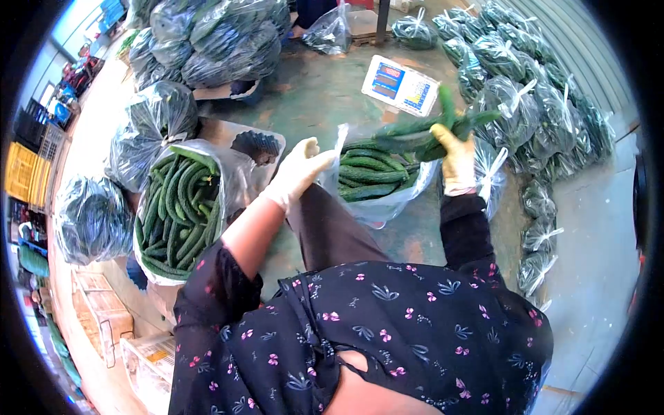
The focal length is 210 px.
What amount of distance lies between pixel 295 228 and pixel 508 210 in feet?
3.769

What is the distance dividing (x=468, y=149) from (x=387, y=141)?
0.530 ft

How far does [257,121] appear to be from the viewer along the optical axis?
1.016 m

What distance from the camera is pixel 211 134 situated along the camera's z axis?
2.752 ft

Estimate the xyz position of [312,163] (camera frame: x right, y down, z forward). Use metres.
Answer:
(-0.024, -0.064, 0.346)

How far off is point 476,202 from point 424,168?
0.895 feet

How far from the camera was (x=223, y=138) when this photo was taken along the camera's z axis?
0.827 m

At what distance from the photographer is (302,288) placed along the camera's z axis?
248 mm

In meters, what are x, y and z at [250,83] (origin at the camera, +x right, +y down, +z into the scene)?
(-0.380, -0.597, 0.887)

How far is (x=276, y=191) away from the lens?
1.047 feet

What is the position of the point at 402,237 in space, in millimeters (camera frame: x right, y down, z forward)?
(328, 149, 865)

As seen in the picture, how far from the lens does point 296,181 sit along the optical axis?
1.073ft

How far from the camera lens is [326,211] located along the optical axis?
0.459 meters

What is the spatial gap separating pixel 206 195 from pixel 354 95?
33.90 inches

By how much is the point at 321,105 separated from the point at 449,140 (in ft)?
2.752

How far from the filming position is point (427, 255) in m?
0.826

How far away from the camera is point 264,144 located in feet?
2.915
